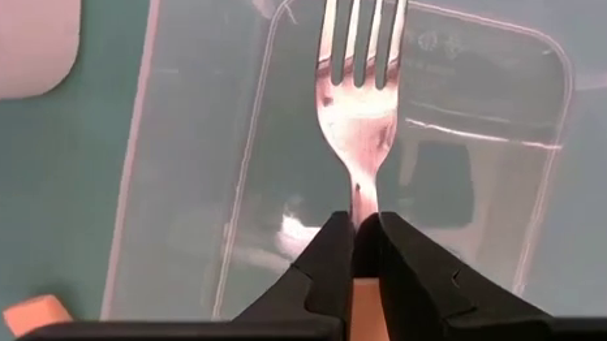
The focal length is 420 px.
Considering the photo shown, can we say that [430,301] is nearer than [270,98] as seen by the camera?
Yes

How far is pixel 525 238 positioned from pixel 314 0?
127mm

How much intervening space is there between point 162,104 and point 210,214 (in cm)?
4.8

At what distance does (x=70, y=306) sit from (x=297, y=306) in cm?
16.3

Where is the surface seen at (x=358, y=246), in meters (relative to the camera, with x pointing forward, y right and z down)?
(0.098, 0.013, 0.018)

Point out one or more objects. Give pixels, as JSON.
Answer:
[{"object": "tines", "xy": [379, 7]}]

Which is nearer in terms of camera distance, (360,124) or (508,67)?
(360,124)

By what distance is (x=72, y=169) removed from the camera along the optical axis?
18.0 cm

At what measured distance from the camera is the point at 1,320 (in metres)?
0.19

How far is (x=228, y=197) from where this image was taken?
0.18 meters

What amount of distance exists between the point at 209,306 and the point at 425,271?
0.434ft

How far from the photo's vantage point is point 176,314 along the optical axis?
18.7 centimetres

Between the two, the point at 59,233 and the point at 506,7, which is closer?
the point at 506,7

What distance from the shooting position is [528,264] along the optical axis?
16.8 centimetres

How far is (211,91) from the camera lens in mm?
171

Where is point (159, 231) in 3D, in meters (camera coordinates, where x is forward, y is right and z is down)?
(0.181, -0.059, 0.025)

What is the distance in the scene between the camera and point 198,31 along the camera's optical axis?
169 millimetres

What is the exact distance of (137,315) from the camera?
187mm
